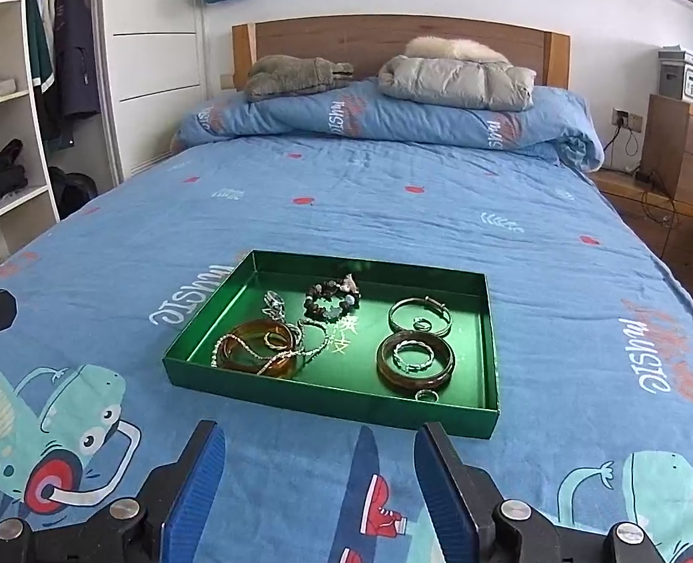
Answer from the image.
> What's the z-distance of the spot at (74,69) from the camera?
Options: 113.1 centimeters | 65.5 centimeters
113.1 centimeters
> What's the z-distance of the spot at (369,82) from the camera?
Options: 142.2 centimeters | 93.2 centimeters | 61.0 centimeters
142.2 centimeters
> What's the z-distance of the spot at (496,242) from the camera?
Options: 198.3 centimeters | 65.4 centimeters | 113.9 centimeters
65.4 centimeters
